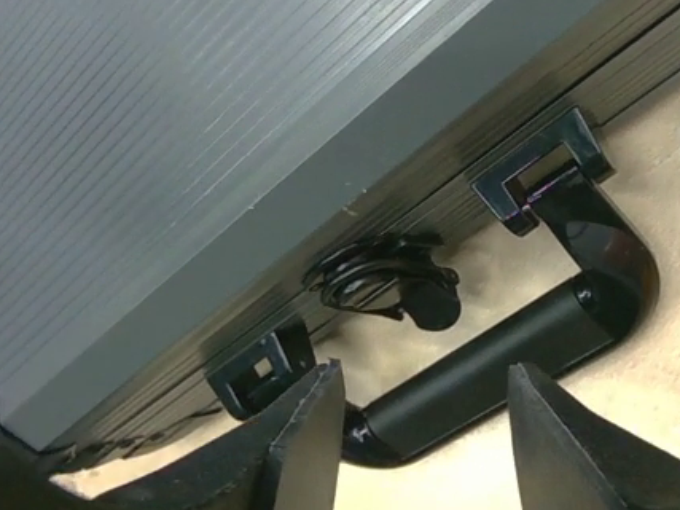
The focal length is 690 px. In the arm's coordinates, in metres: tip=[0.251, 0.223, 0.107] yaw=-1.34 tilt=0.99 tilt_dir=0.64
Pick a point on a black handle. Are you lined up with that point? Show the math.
Black handle: pixel (585, 314)
Where the gripper would land if lowered straight down: (578, 346)
Offset right in the picture: about 0.010 m
Offset up in the picture: about 0.011 m
Picture right, in the arm's axes = (cos(yaw), sin(yaw)) = (cos(-1.34), sin(-1.34)) = (0.229, -0.973)
Picture up, in the arm's axes = (-sin(yaw), cos(yaw)) = (0.973, 0.229)
Move = offset right * picture right + offset up * picture up = 0.010 * (0.229, -0.973) + 0.011 * (0.973, 0.229) = (0.013, -0.007) m
Target = tip + move = (0.251, 0.223) + (0.013, -0.007) = (0.264, 0.216) m
Distance to move = sqrt(0.013^2 + (-0.007)^2) = 0.015 m
Lined up (within 0.02 m)? 0.015 < 0.02, so yes
